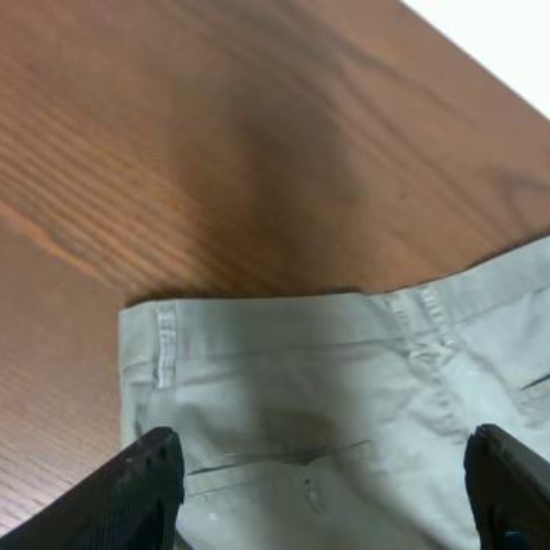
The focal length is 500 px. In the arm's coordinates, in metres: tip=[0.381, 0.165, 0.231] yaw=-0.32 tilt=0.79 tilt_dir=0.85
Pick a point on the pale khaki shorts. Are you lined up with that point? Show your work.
Pale khaki shorts: pixel (324, 394)
Where the gripper would land, going straight down: (183, 417)
Gap right in the image: about 0.095 m
Gap up in the image: about 0.017 m
Image right, in the arm's axes = (cos(yaw), sin(yaw)) = (cos(-0.32), sin(-0.32)) = (0.949, -0.315)
Image up, in the arm's axes = (-sin(yaw), cos(yaw)) = (0.315, 0.949)
Move = gap right * image right + gap up * image up = 0.095 * (0.949, -0.315) + 0.017 * (0.315, 0.949) = (0.096, -0.014) m
New position = tip + move = (0.381, 0.165) + (0.096, -0.014) = (0.477, 0.151) m
Length of the move = sqrt(0.096^2 + (-0.014)^2) = 0.097 m
Lined up (within 0.02 m)? 0.097 >= 0.02, so no
